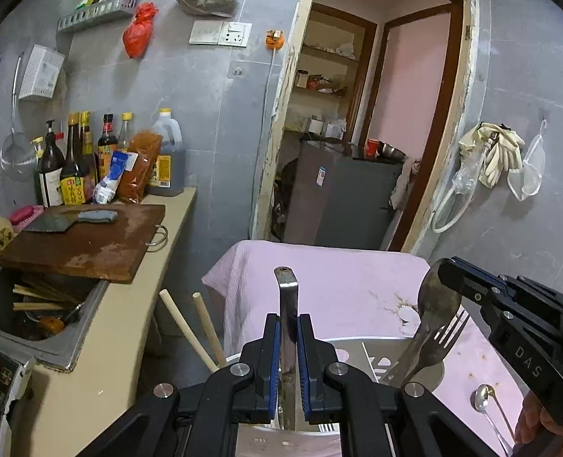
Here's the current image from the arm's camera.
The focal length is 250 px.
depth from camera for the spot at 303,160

The spot at 303,160 is at a depth of 153.6 centimetres.

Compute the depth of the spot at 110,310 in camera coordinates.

From the look of it, the spot at 110,310 is 27.6 centimetres from the camera.

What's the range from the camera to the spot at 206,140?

The distance from the camera to the spot at 206,140 is 69.8 centimetres.

